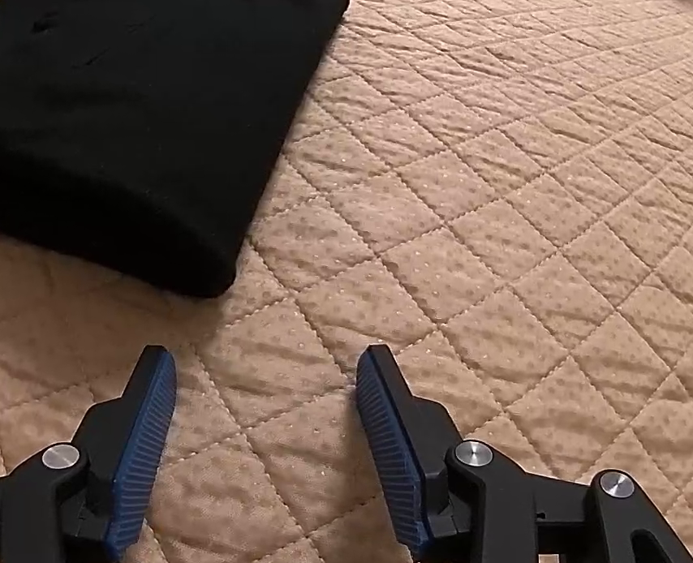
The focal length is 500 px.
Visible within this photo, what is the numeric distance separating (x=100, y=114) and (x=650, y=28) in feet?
1.49

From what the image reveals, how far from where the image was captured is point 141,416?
88 millimetres

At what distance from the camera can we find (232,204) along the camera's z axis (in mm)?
131

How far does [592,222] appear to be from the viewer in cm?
17.9

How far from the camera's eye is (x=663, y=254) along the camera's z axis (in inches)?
6.80

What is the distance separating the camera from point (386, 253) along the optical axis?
0.16 meters

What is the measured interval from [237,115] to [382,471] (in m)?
0.11

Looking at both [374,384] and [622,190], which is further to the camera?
[622,190]

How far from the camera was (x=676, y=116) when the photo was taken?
0.25 m

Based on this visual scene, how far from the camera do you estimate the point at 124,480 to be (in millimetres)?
73

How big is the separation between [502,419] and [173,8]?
20.5 cm

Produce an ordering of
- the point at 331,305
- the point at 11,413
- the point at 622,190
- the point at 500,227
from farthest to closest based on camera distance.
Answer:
the point at 622,190
the point at 500,227
the point at 331,305
the point at 11,413

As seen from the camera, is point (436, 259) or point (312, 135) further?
point (312, 135)

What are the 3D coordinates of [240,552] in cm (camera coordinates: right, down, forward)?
(-2.1, 6.2, 9.9)

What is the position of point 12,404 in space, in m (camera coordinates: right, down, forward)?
(-0.087, 0.035, 0.109)

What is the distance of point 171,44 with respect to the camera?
16.5 centimetres

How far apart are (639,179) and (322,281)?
0.527ft

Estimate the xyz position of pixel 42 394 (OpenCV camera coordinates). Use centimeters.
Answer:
(-7.9, 3.2, 11.2)

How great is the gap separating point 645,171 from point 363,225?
15.0cm

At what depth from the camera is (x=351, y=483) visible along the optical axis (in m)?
0.11

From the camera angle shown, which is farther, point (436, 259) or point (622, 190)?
point (622, 190)

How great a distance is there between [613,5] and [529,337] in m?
0.41

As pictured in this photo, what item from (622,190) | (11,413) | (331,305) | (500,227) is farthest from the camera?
(622,190)
